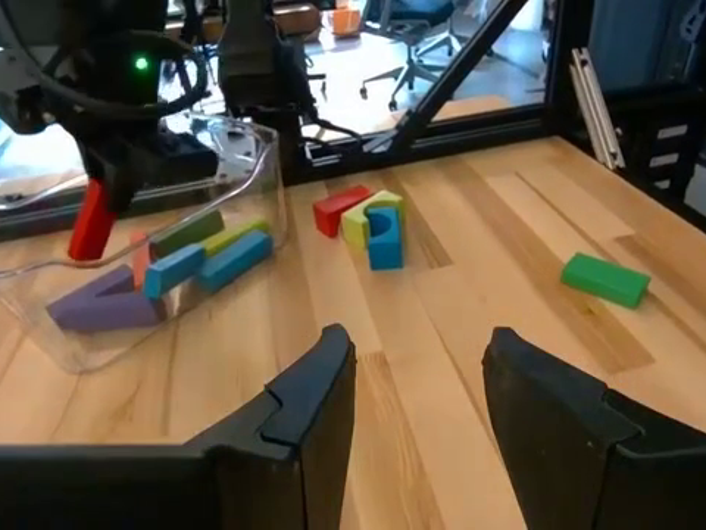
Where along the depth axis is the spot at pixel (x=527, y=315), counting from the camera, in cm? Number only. 36.5
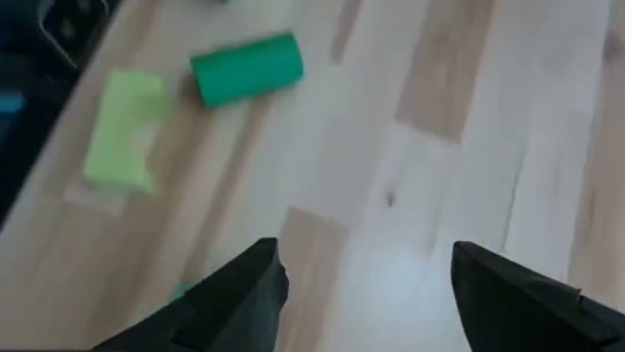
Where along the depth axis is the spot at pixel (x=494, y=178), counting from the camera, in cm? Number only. 28.0
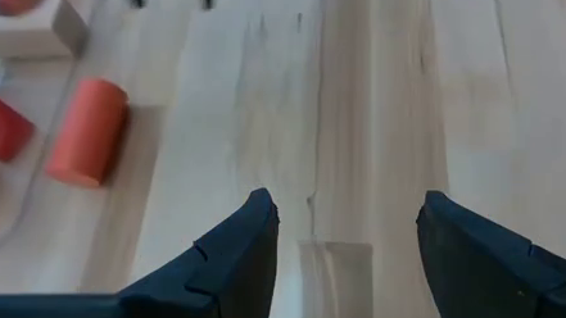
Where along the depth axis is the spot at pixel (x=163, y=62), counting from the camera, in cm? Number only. 29.2
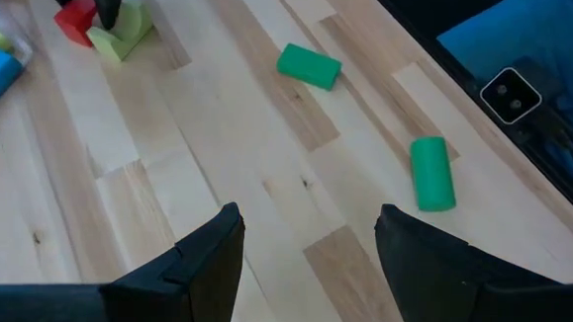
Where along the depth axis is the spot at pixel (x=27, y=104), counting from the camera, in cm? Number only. 31.3
